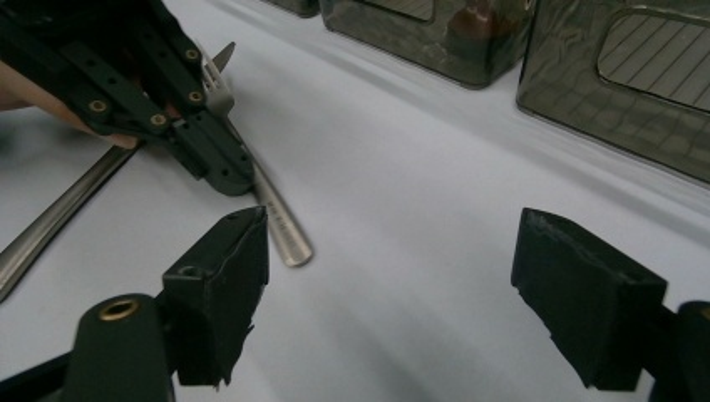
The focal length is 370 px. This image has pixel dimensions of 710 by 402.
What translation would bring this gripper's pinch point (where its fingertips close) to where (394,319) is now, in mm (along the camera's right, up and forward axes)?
(6, -37, 22)

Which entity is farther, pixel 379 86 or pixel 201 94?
pixel 379 86

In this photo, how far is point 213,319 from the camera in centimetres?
6.2

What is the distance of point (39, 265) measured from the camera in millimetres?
177

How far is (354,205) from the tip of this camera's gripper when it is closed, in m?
0.060

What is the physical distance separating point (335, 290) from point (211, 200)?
0.285ft

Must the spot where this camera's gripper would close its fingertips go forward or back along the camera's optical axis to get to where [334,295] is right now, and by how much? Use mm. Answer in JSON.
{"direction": "forward", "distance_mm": 32}

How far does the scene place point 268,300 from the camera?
5.78 inches

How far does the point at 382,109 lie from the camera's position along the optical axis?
215 mm

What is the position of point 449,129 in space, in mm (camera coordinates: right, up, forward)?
(51, 38, 195)

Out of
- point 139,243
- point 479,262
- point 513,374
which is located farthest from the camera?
point 139,243

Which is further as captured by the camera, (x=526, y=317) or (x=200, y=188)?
(x=200, y=188)

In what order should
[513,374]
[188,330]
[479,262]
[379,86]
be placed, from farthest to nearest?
[379,86] → [479,262] → [513,374] → [188,330]

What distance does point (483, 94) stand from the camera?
0.210 metres

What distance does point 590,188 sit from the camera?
0.520ft

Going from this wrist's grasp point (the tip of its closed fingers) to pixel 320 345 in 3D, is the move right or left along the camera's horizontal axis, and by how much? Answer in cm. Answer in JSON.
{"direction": "left", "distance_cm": 2.1}

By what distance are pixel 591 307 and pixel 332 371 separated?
0.087 m

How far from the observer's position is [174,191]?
196mm

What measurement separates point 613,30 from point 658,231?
81mm

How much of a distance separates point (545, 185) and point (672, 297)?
62 mm

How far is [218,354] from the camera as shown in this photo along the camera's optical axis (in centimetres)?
6.4

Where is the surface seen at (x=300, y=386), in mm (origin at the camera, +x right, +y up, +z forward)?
(-19, -64, 125)

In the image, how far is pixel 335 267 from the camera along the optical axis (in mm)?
152

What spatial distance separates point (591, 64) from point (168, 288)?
0.589 ft

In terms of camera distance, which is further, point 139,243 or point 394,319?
point 139,243

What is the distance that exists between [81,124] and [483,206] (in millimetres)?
194

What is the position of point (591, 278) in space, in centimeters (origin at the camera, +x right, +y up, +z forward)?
(4.6, -1.5, 7.1)
